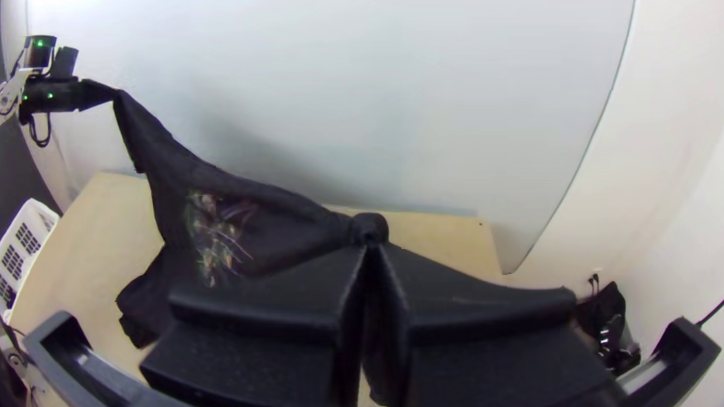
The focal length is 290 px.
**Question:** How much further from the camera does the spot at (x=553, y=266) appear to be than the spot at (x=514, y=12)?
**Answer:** 54.5 cm.

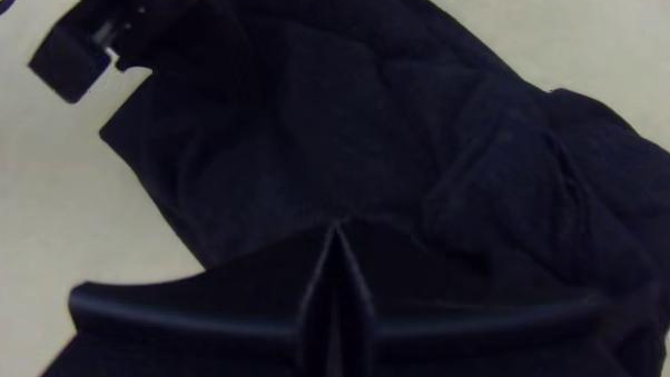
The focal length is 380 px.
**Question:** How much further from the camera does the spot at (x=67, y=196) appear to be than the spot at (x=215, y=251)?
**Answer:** 5.1 cm.

